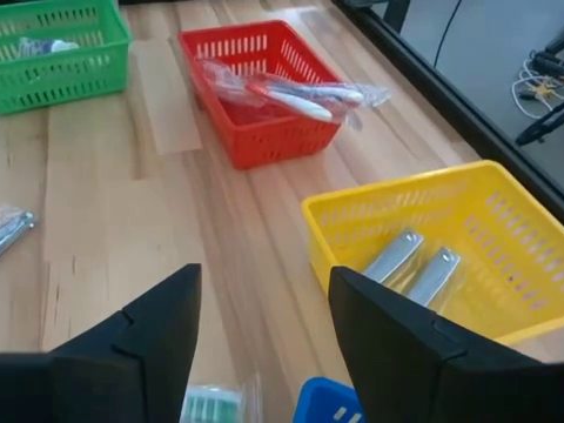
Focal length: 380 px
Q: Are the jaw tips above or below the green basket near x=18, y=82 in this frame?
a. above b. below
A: b
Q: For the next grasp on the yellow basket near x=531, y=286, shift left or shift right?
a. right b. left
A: a
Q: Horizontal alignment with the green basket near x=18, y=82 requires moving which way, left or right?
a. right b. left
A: b
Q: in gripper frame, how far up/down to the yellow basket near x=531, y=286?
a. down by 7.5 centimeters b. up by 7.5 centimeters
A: a
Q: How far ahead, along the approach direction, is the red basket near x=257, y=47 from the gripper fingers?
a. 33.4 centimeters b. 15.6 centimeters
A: a
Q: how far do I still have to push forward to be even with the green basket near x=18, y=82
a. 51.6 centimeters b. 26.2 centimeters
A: b
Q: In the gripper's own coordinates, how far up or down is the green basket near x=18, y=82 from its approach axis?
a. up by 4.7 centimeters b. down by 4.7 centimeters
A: a
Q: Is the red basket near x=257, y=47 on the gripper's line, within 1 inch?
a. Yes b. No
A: b
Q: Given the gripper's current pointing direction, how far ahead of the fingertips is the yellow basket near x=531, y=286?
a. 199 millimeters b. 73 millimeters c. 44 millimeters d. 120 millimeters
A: d
